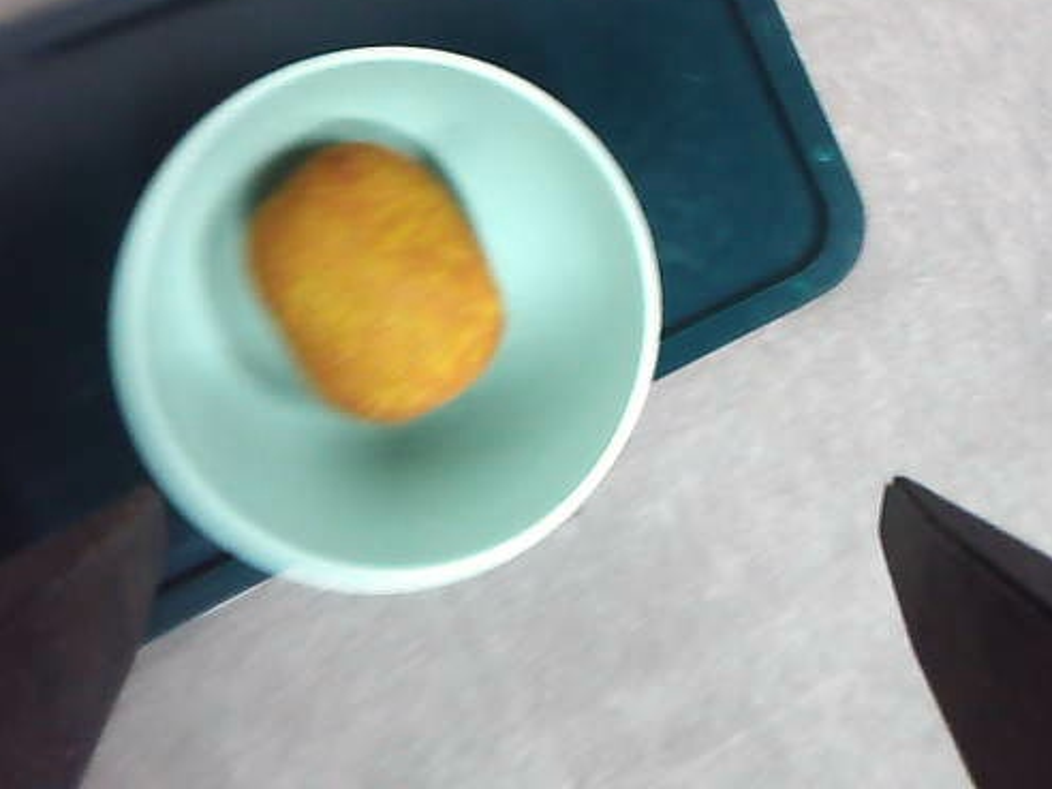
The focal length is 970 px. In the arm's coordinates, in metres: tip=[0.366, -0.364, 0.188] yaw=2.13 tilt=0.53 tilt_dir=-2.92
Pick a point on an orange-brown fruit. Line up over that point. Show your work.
Orange-brown fruit: at (377, 311)
Spot straight below the gripper: (438, 461)
Offset right in the picture ≈ -0.017 m
Offset up in the picture ≈ 0.037 m
Picture right, in the arm's axes = (cos(yaw), sin(yaw)) = (cos(2.13), sin(2.13)) = (-0.531, 0.848)
Picture up, in the arm's axes = (-sin(yaw), cos(yaw)) = (-0.848, -0.531)
Move = offset right × picture right + offset up × picture up = -0.017 × (-0.531, 0.848) + 0.037 × (-0.848, -0.531) = (-0.022, -0.034) m
New position = tip + move = (0.366, -0.364) + (-0.022, -0.034) = (0.344, -0.398) m
Distance to move = √((-0.022)² + (-0.034)²) = 0.040 m
Already lined up (within 0.02 m)? 0.040 ≥ 0.02, so no
